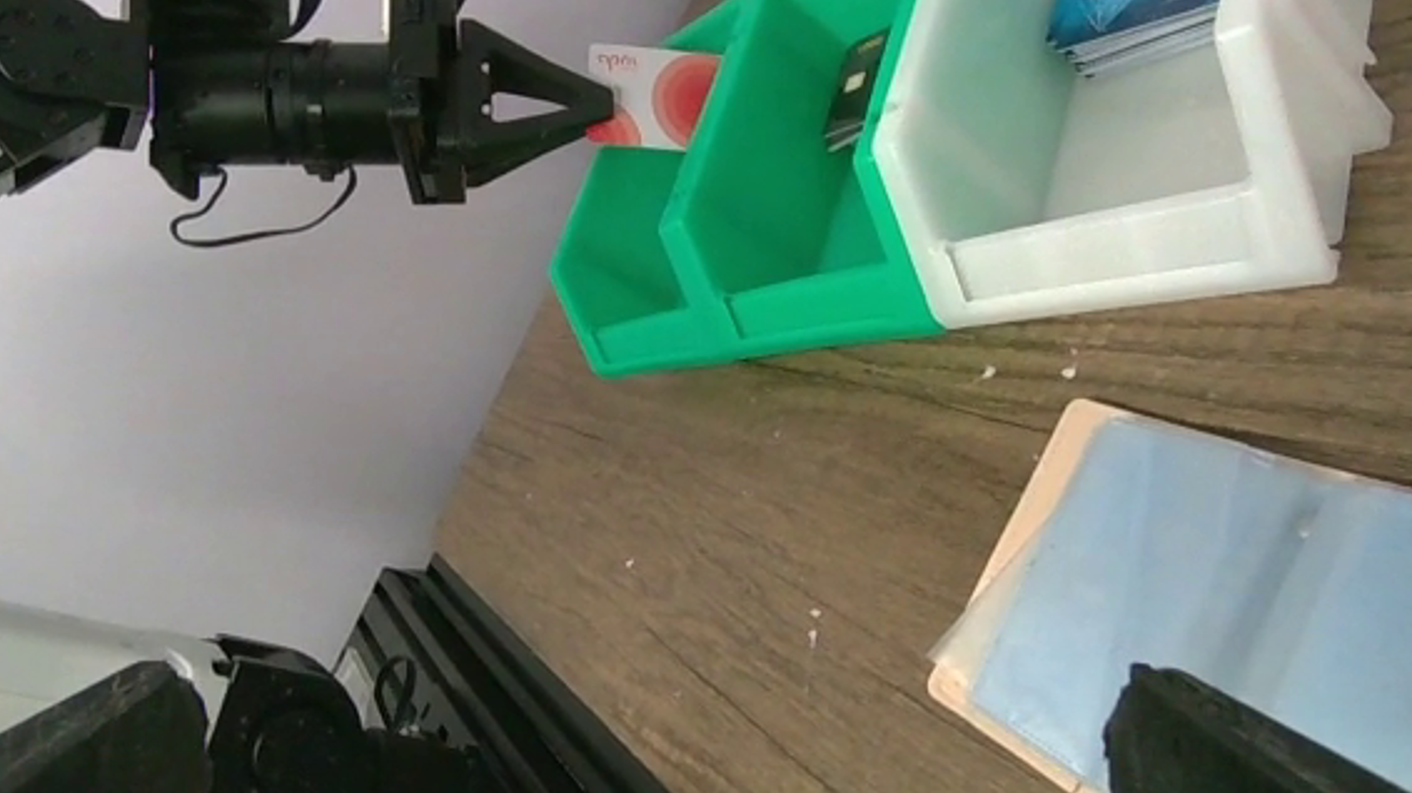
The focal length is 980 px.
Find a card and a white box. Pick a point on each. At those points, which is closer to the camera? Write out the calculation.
Card: pixel (659, 86), depth ≈ 48.5 cm
White box: pixel (1054, 193), depth ≈ 35.6 cm
Compare the depths: 35.6 < 48.5
Closer: white box
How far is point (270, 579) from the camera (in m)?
0.746
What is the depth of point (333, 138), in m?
0.442
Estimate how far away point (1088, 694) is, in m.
0.258
